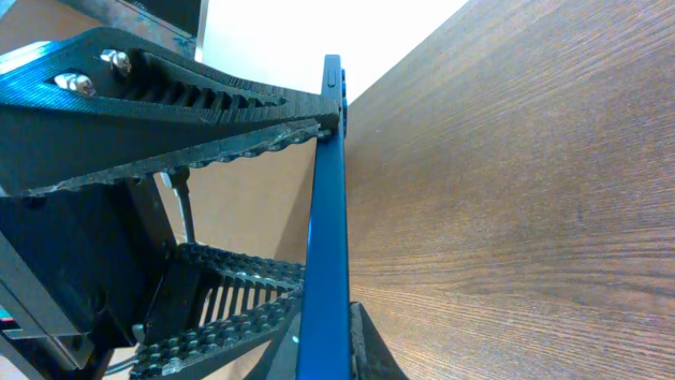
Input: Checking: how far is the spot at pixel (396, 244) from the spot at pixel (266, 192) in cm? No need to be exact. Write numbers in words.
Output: Fifty-four centimetres
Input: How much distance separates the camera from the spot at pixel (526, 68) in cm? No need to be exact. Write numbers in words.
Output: Thirty-four centimetres
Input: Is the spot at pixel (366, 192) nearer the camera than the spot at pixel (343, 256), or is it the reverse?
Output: The spot at pixel (343, 256)
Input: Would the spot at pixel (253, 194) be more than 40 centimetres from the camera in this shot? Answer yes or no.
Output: Yes
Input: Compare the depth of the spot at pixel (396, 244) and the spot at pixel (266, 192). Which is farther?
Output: The spot at pixel (266, 192)
